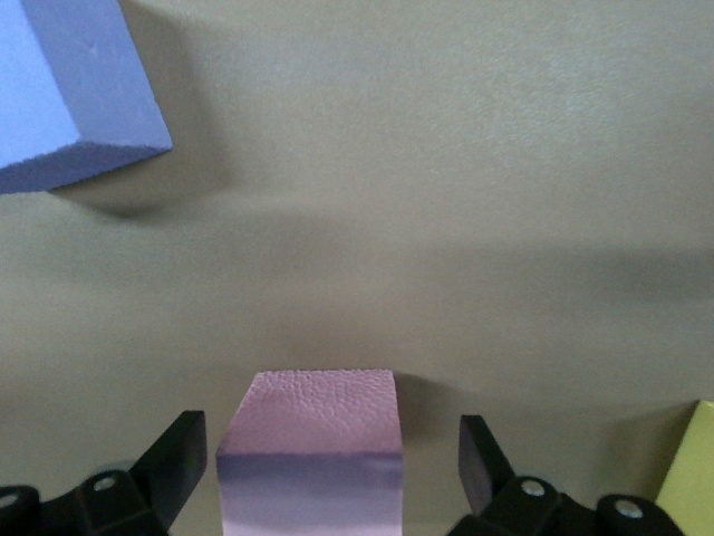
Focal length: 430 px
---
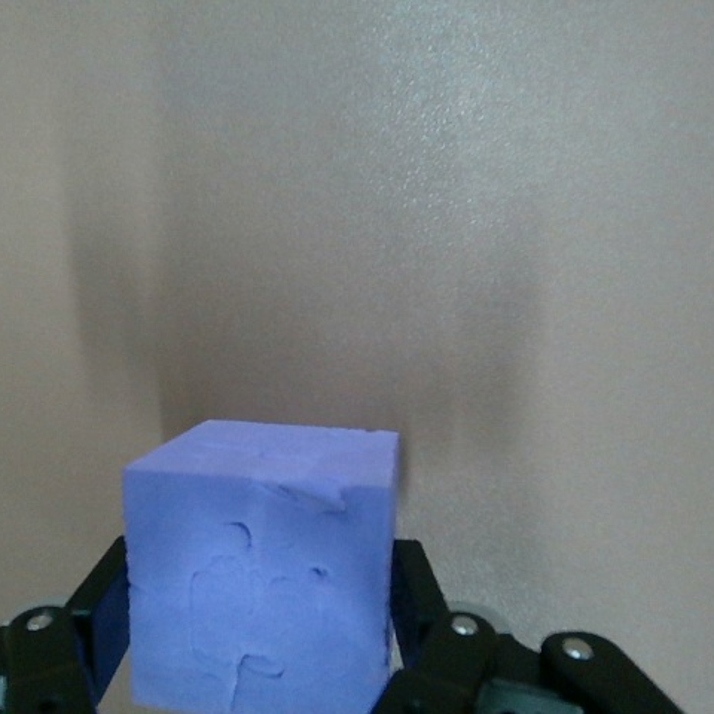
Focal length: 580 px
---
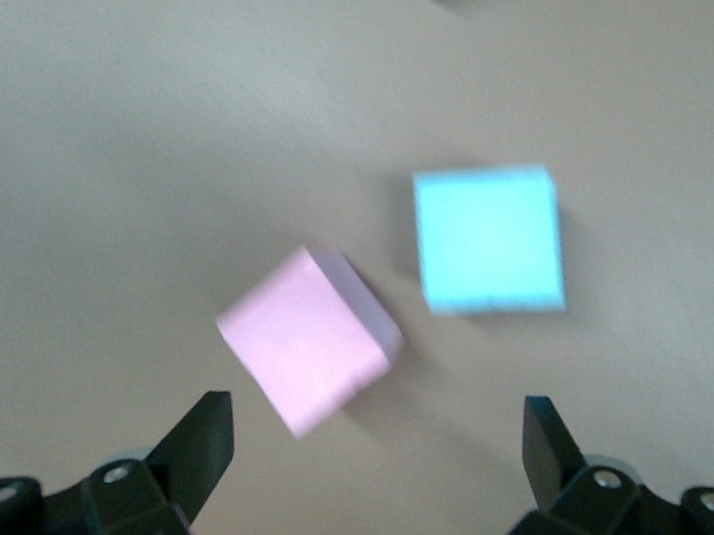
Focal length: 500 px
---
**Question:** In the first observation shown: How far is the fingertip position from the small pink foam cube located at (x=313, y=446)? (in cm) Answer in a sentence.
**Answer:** Measured at the fingertips, my distance to the small pink foam cube located at (x=313, y=446) is 3.6 centimeters.

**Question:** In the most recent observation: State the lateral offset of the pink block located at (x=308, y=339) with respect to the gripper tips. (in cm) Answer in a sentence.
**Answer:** The lateral offset of the pink block located at (x=308, y=339) from the gripper fingertips is 3.8 centimeters left.

